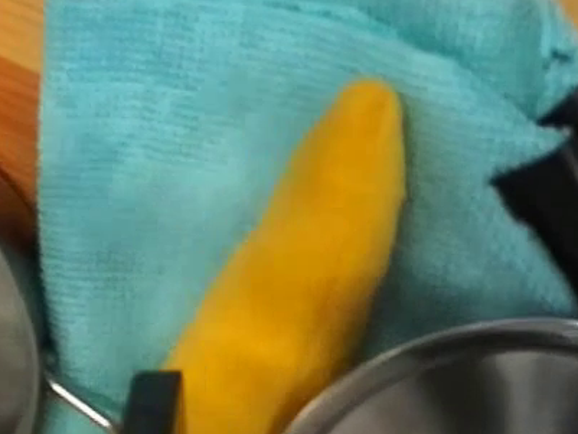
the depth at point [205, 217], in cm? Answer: 21.9 centimetres, roughly.
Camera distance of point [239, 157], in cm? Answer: 21.4 centimetres.
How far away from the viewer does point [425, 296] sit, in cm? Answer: 19.9 centimetres or so.
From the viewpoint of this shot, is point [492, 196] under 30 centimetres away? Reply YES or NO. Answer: YES.
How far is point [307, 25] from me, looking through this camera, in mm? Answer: Close to 203 millimetres.
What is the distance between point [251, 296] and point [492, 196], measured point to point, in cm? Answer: It's about 4.6 centimetres.
